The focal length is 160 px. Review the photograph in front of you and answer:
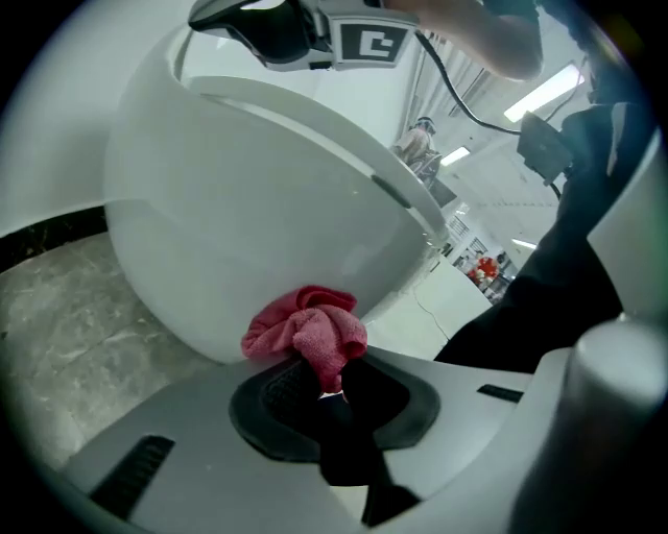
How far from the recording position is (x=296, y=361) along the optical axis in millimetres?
78

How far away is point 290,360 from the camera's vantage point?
0.078 metres

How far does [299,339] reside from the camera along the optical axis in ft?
0.281

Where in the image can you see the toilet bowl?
(230, 198)

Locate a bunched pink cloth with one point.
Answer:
(305, 333)
